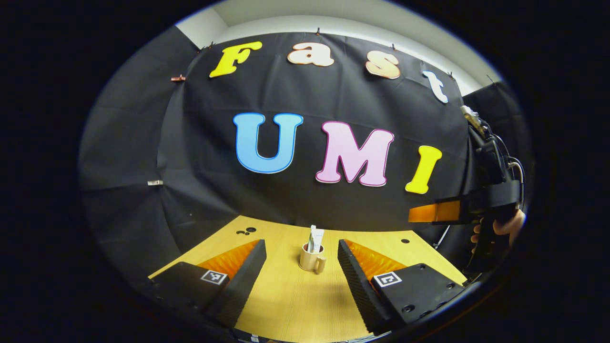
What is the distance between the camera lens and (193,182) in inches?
26.84

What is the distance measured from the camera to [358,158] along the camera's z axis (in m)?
0.680

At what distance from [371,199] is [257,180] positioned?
59.2cm

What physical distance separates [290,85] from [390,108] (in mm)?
510

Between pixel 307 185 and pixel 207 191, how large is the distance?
0.555m

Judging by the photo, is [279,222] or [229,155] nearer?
[229,155]

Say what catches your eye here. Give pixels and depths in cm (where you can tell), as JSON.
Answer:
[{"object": "cup", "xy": [312, 260], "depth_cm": 45.1}, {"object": "desk", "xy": [295, 305]}, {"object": "toothpaste", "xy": [316, 237], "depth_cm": 46.8}]

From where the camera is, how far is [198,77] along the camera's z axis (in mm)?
582

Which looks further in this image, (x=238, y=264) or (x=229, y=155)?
(x=229, y=155)

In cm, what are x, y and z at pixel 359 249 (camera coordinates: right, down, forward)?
(5.3, 8.0, 12.3)

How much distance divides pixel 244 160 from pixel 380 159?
25.74 inches

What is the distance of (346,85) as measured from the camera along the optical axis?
613mm

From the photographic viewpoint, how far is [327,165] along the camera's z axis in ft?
2.271

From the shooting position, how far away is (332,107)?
0.638 metres

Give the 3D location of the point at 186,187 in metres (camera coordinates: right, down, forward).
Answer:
(-0.642, 0.078, 0.650)

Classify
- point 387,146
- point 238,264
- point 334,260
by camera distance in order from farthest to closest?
1. point 387,146
2. point 334,260
3. point 238,264

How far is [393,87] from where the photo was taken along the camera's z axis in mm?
577

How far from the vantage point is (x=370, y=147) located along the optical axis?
26.14 inches
